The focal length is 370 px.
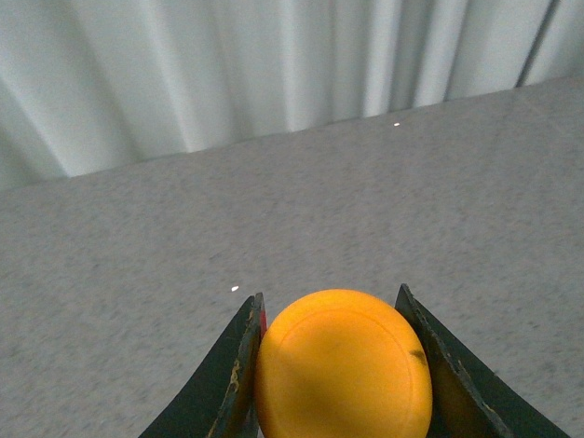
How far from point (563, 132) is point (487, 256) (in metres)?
0.258

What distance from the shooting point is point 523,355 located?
29.9cm

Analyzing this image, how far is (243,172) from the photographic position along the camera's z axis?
18.90 inches

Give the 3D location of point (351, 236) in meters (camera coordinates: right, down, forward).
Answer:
(0.063, 0.018, 0.396)

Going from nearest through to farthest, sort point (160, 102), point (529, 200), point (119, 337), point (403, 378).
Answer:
point (403, 378)
point (119, 337)
point (529, 200)
point (160, 102)

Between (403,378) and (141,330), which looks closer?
(403,378)

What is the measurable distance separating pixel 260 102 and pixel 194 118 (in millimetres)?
92

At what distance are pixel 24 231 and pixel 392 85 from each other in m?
0.515

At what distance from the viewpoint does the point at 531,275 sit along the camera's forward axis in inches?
13.74

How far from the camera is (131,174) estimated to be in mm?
494

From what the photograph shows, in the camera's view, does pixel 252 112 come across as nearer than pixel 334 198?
No

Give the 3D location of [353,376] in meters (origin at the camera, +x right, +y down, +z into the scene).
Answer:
(0.013, 0.032, 0.075)

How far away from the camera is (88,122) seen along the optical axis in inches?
18.19

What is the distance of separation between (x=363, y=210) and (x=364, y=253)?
0.062m

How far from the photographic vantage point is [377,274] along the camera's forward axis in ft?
1.185

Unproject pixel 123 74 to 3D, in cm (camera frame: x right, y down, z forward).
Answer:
(-20.0, -17.2, 44.0)

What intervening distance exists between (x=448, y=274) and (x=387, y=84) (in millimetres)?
293

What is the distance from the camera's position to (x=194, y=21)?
40.6 cm

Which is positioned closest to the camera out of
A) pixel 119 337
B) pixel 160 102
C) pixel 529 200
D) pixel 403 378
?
pixel 403 378

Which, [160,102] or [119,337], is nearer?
[119,337]

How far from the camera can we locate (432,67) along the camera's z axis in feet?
1.706

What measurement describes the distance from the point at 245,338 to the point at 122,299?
1.072 ft

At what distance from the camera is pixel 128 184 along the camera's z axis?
479mm
